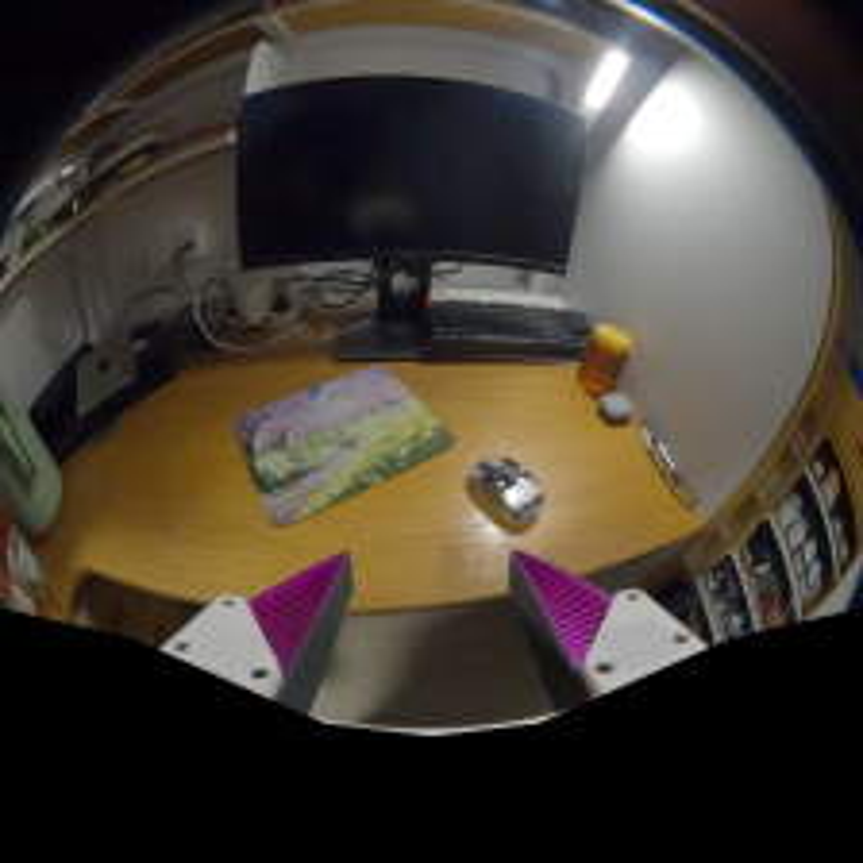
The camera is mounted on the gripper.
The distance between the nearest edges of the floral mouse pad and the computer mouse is 6 cm.
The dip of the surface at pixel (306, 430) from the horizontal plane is 1 deg.
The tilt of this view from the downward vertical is 45 deg.
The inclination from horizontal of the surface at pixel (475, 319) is 15 deg.
